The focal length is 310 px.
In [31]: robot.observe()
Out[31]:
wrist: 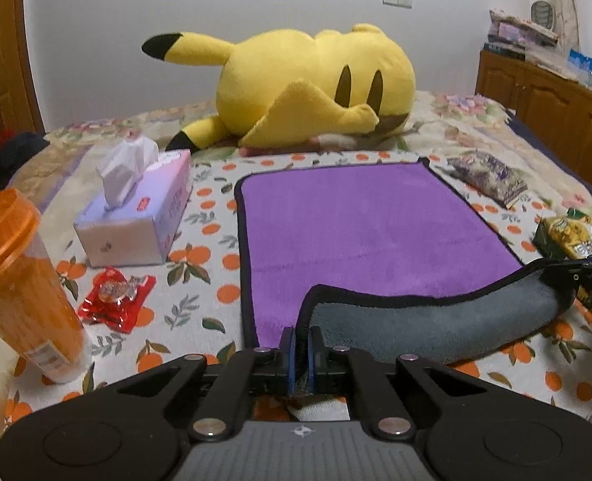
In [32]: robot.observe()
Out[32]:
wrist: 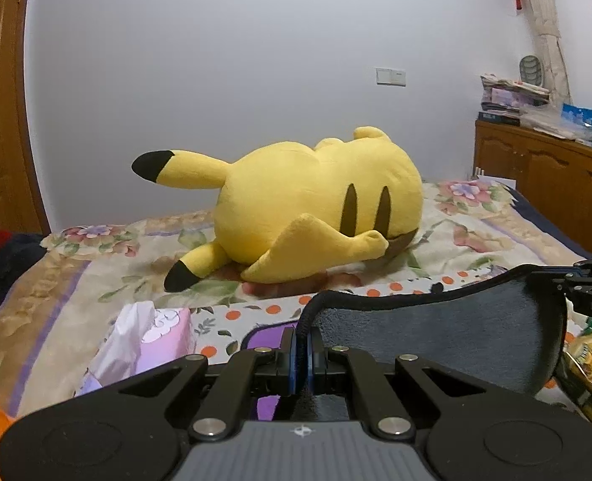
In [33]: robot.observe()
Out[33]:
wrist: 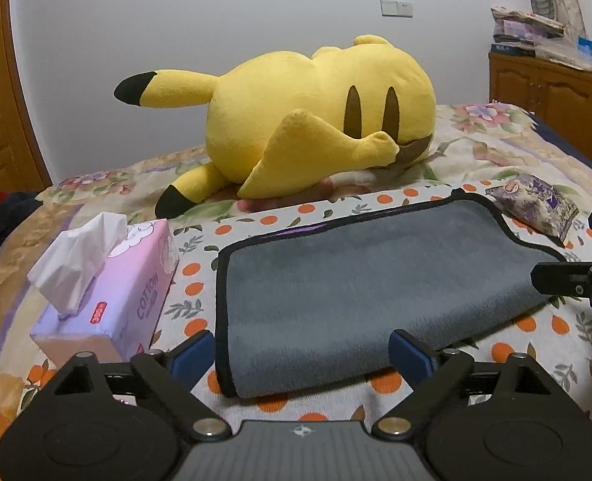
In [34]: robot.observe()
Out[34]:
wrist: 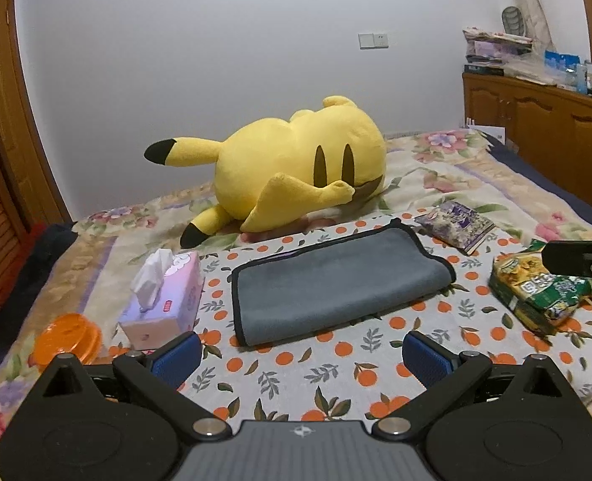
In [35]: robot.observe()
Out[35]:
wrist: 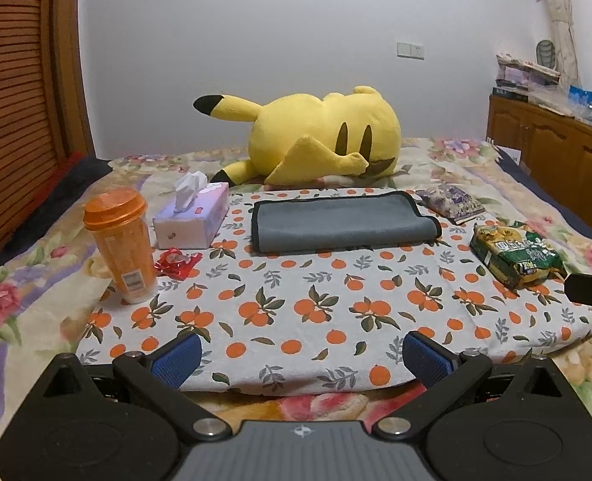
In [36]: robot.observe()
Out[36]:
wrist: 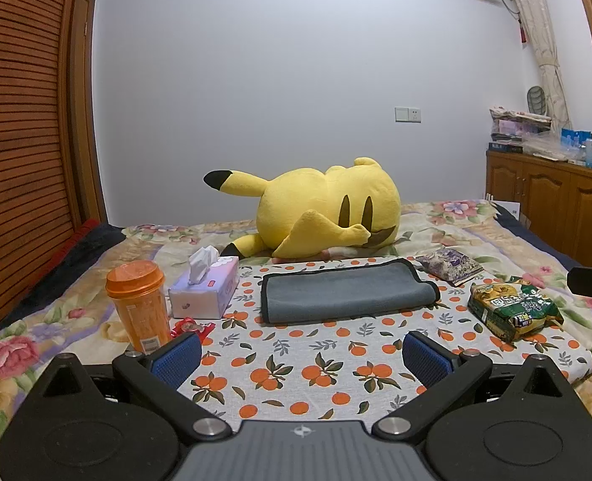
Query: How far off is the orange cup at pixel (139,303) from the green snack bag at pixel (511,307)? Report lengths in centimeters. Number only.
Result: 53.7
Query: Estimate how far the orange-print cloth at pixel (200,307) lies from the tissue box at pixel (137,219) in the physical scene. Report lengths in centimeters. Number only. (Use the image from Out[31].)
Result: 9.9
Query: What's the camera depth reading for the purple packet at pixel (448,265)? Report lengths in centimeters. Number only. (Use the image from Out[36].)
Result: 60.0
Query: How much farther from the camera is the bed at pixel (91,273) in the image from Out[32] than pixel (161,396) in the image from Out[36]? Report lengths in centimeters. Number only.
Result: 49.0
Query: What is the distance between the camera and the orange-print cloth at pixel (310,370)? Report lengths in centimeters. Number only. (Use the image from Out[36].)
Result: 37.9
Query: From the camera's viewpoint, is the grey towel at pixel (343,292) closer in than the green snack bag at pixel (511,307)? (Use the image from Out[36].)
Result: nope
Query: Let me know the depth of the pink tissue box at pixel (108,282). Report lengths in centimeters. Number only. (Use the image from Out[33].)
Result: 21.9
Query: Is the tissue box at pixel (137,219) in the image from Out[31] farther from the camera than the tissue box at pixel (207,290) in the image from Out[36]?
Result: nope
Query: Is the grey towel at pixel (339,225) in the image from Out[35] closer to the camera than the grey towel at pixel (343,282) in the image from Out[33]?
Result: nope
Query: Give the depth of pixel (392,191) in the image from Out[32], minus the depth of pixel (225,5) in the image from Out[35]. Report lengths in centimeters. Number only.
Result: -84.8
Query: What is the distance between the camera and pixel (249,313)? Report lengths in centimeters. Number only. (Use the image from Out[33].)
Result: 23.3
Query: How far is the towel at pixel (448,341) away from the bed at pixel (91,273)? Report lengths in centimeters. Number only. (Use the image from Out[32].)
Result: 65.3
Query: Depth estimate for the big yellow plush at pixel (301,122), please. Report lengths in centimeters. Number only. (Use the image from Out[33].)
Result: 35.6
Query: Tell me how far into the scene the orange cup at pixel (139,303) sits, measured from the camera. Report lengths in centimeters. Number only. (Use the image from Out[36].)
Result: 35.4
